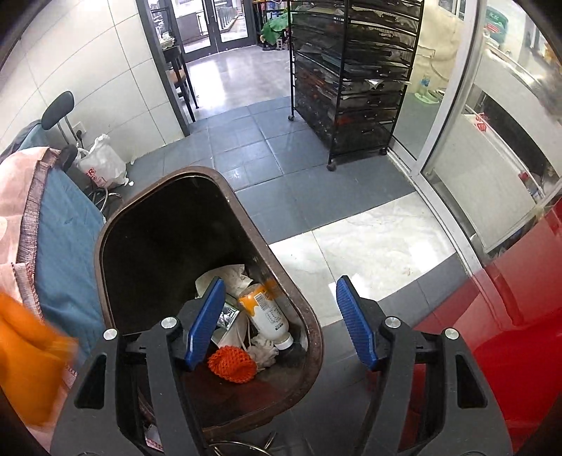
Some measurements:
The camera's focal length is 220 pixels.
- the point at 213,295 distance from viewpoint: 0.10m.
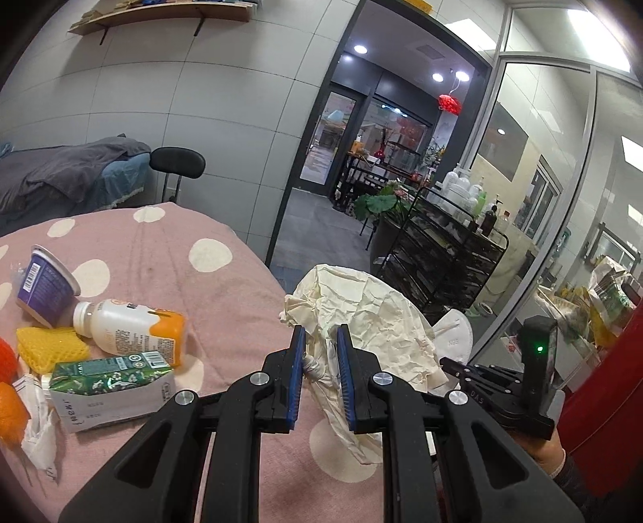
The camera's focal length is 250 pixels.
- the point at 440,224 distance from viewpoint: 1.10m.
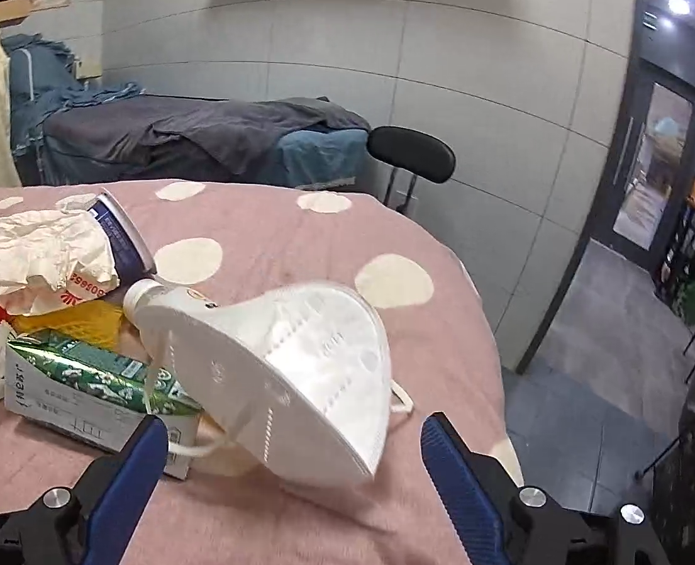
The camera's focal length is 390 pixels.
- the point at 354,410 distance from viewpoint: 0.15m.
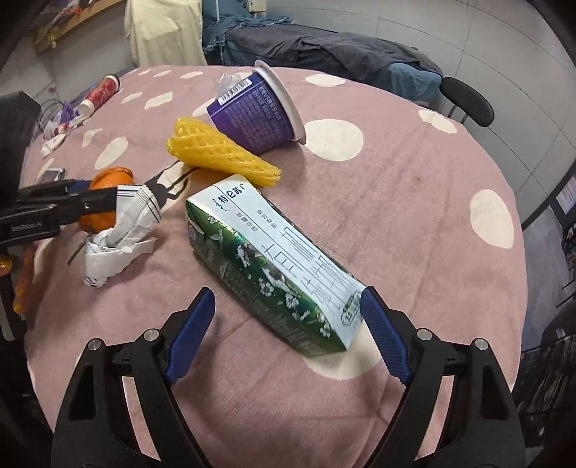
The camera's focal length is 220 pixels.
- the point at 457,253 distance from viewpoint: 0.15m.
